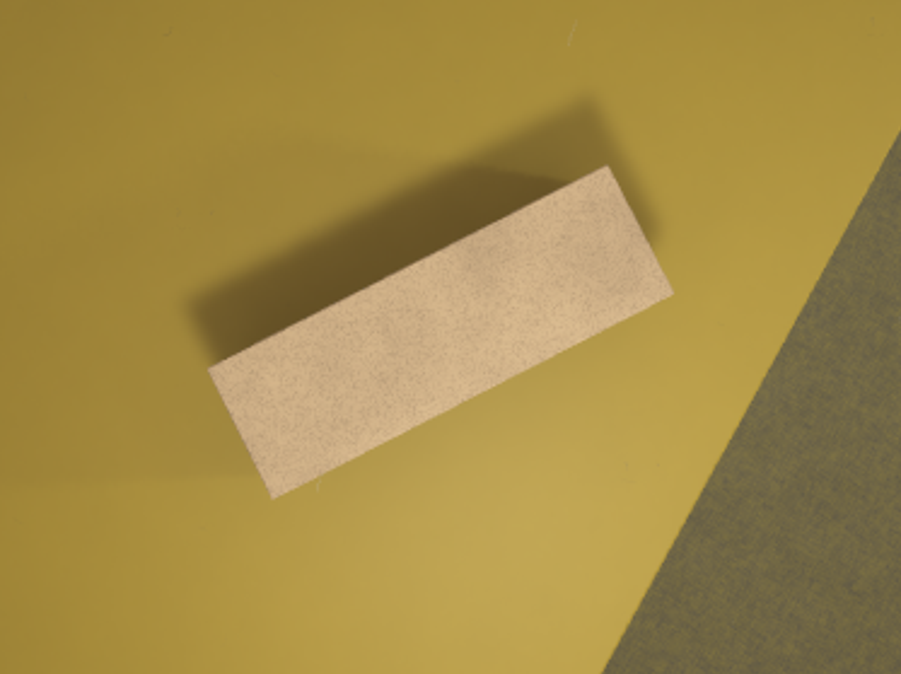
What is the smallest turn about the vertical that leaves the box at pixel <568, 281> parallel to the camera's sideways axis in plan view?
Around 27°

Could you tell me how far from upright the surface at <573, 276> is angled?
Around 90°

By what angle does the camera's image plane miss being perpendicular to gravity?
Around 2°

